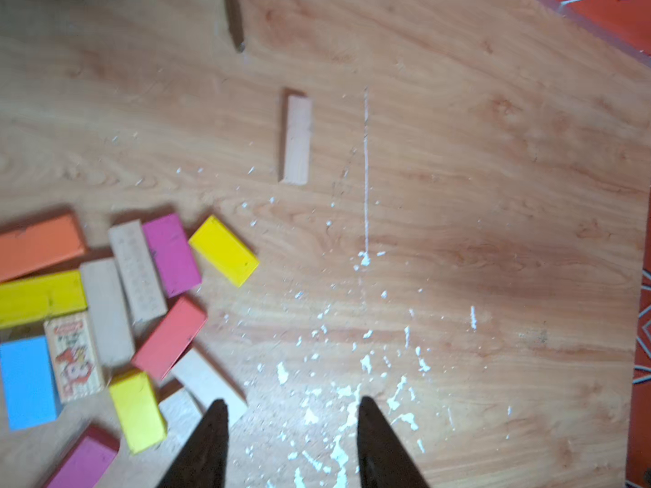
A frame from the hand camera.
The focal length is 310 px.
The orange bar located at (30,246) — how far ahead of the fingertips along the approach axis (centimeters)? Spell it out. Thirteen centimetres
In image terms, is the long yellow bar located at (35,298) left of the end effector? Yep
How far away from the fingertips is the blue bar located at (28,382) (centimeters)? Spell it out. Twenty-four centimetres
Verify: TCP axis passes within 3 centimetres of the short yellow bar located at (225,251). Nope
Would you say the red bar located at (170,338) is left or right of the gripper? Left
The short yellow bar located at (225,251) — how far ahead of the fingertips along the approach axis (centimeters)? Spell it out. Seventeen centimetres
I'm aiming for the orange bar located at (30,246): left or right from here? Left
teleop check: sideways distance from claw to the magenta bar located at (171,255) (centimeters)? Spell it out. Left: ten centimetres
